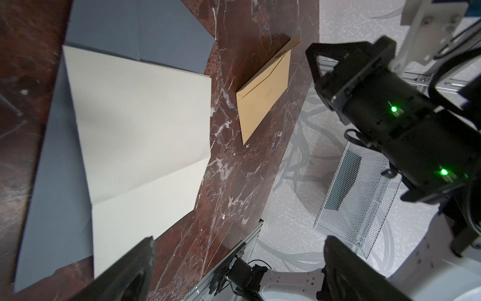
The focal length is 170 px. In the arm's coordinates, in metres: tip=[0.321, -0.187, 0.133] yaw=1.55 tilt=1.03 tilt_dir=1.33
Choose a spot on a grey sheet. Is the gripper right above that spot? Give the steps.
Grey sheet: pixel (57, 232)
Where the gripper would land: (123, 166)
Offset right in the image ≈ -0.055 m
Offset up in the image ≈ -0.019 m
Image right, in the arm's axes = (cos(yaw), sin(yaw)) = (cos(1.55), sin(1.55)) = (0.021, 1.000)
Image up, in the arm's axes = (-sin(yaw), cos(yaw)) = (-1.000, 0.021)
Move = offset right · image right + offset up · image up = -0.055 · (0.021, 1.000) + (-0.019) · (-1.000, 0.021) = (0.018, -0.055) m
Goal = tip + move = (0.321, -0.187) + (0.018, -0.055) = (0.339, -0.242) m
Length of the move = √(0.018² + (-0.055)²) = 0.058 m
Lined up (within 0.02 m)? 0.058 ≥ 0.02, so no
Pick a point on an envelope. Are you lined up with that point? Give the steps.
Envelope: pixel (263, 90)
Where the gripper would land: (123, 166)
Offset right in the image ≈ 0.269 m
Offset up in the image ≈ -0.019 m (measured parallel to the ground, though from here the point appears above the landing spot)
Image right, in the arm's axes = (cos(yaw), sin(yaw)) = (cos(1.55), sin(1.55)) = (0.021, 1.000)
Image up, in the arm's axes = (-sin(yaw), cos(yaw)) = (-1.000, 0.021)
Move = offset right · image right + offset up · image up = 0.269 · (0.021, 1.000) + (-0.019) · (-1.000, 0.021) = (0.025, 0.269) m
Goal = tip + move = (0.321, -0.187) + (0.025, 0.269) = (0.346, 0.082) m
Length of the move = √(0.025² + 0.269²) = 0.270 m
Lined up (within 0.02 m)? 0.270 ≥ 0.02, so no
